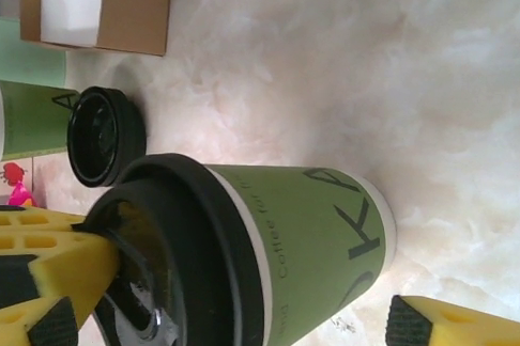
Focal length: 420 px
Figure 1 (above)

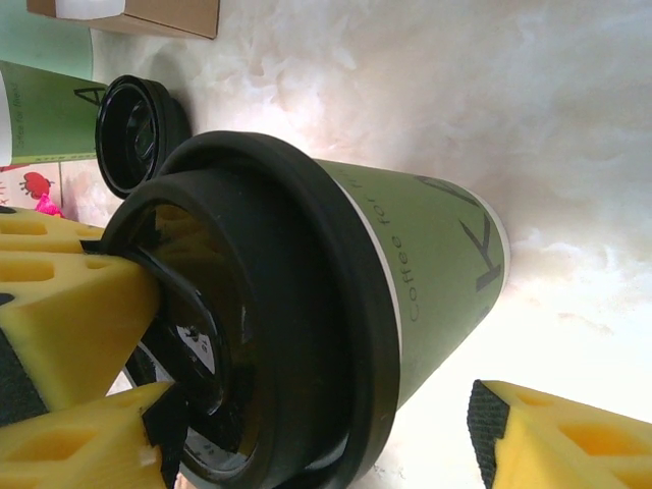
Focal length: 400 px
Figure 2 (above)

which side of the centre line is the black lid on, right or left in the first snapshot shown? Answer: left
